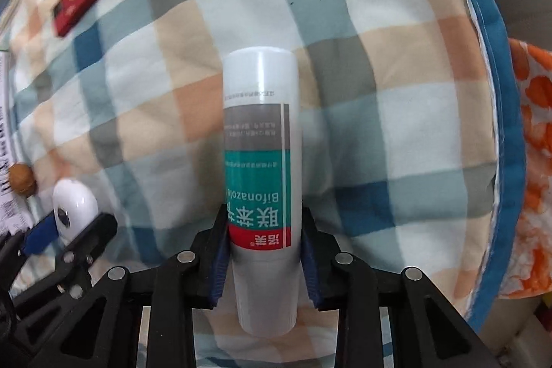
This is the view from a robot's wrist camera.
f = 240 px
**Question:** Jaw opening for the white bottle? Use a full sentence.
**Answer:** The white bottle has a width of 31mm.

